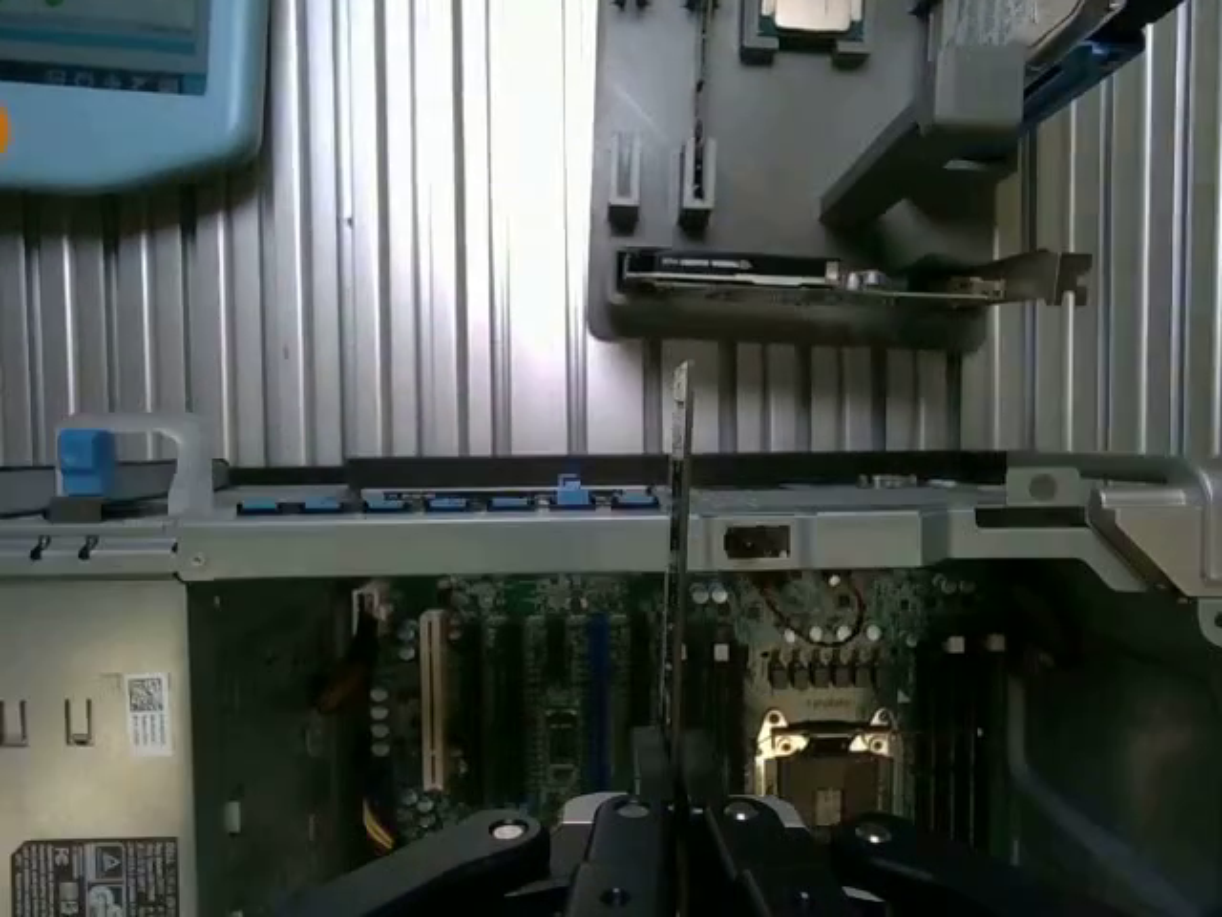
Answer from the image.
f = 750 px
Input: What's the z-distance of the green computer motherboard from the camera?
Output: 380 millimetres.
